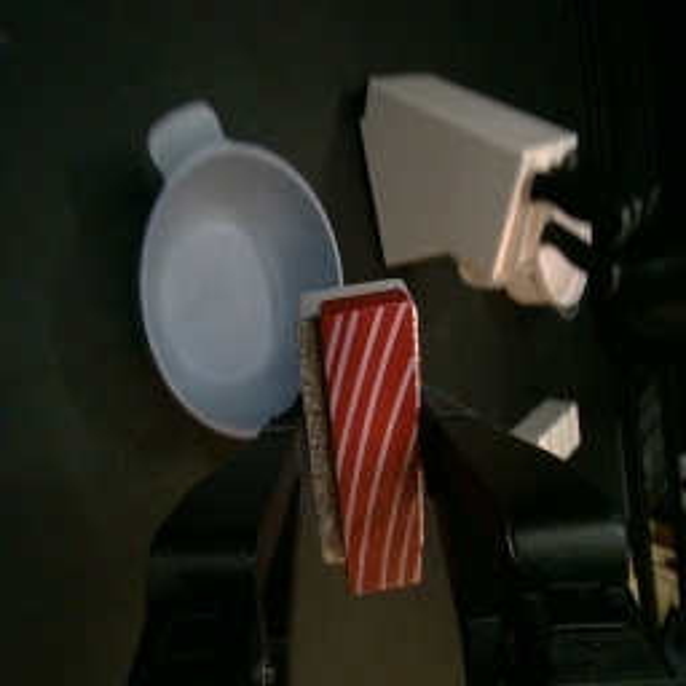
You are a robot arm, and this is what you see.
Q: Does the spot at [213, 448] appear closer to the camera than the spot at [30, 180] in this picture? Yes or no?
A: no
Q: Locate the bowl and estimate the distance from the camera (inches).
A: [237, 282], 11.7 inches
Q: From where the camera sits, does the spot at [121, 596] lie nearer than the spot at [400, 175]? Yes or no?
A: yes
